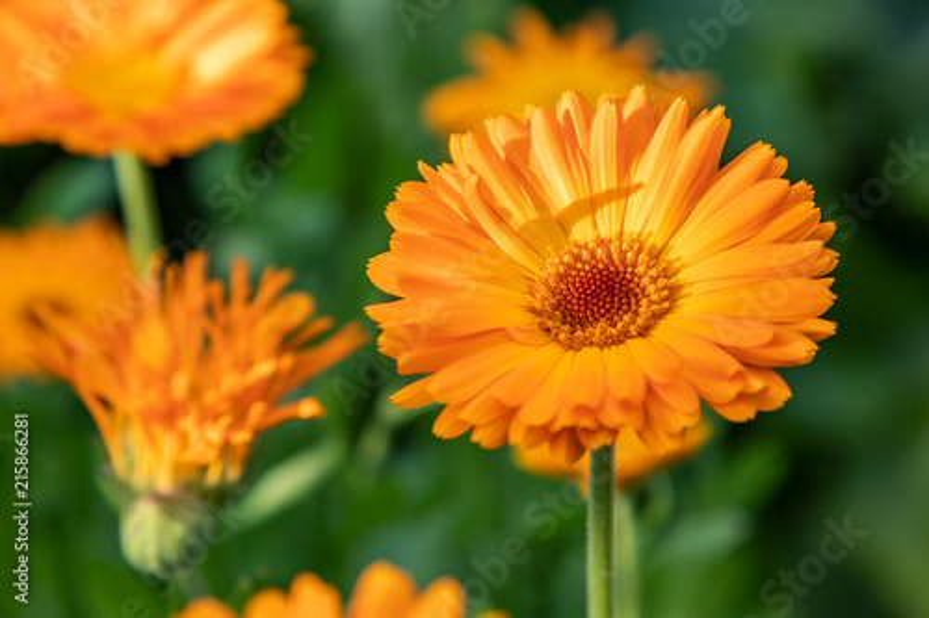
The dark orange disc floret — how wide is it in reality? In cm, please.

About 1.8 cm

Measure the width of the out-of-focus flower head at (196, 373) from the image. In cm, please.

About 4.0 cm

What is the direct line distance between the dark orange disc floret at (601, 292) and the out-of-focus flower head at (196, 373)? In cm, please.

About 6.1 cm

